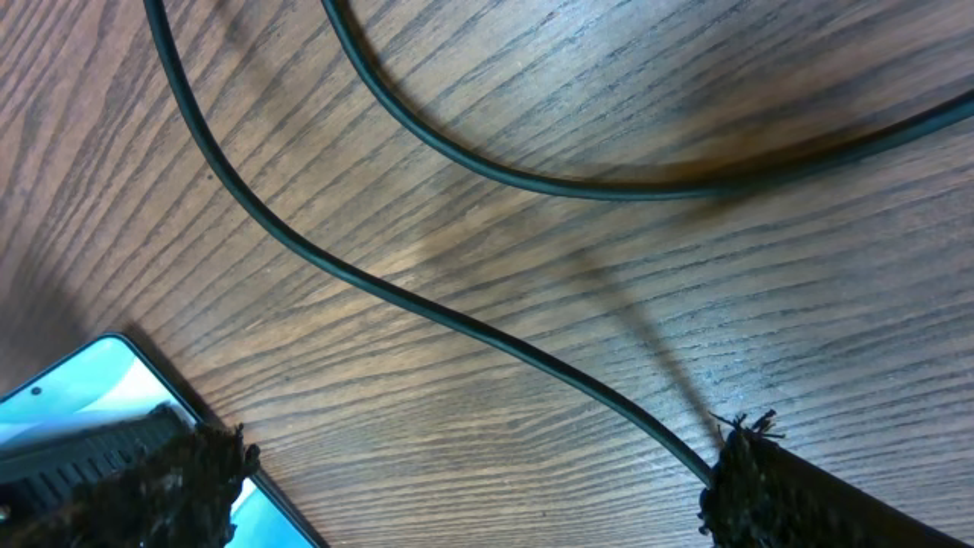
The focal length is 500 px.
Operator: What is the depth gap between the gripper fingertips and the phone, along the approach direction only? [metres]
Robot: The axial distance from the jaws to the phone is 0.115 meters.
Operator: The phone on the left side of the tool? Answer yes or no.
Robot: Yes.
